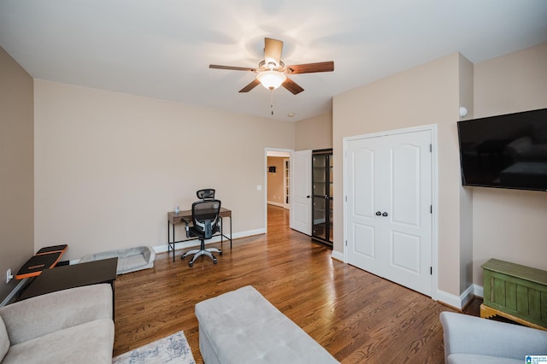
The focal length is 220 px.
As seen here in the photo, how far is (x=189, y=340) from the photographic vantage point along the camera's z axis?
6.55 feet

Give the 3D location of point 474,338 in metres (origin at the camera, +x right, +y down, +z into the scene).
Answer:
(1.27, 0.99, 1.37)

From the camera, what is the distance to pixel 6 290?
2.47 m

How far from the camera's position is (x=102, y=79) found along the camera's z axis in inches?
126

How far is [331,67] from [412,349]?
2.66 m

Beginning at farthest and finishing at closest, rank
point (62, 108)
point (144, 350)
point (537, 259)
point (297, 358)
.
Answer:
point (62, 108), point (537, 259), point (144, 350), point (297, 358)

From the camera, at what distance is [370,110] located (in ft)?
10.8

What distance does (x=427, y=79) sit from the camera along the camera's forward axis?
2.68m

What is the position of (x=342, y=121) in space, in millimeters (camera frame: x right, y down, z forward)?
(1174, -1028, 3699)

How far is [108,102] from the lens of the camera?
3.69 m

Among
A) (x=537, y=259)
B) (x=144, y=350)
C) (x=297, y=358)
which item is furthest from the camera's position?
(x=537, y=259)

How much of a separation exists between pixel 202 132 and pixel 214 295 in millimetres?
3189

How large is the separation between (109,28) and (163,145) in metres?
2.32

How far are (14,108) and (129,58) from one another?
5.10 feet

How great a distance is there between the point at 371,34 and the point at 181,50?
2.04 meters

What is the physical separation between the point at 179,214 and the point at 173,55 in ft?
8.66

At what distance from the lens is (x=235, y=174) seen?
5055 millimetres

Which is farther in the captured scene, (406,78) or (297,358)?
(406,78)

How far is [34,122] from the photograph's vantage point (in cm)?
320

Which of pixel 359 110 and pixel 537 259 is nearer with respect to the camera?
pixel 537 259

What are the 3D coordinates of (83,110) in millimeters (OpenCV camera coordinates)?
(-3091, -1160, 3523)

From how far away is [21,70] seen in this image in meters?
2.82

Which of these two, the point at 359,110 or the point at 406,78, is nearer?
the point at 406,78
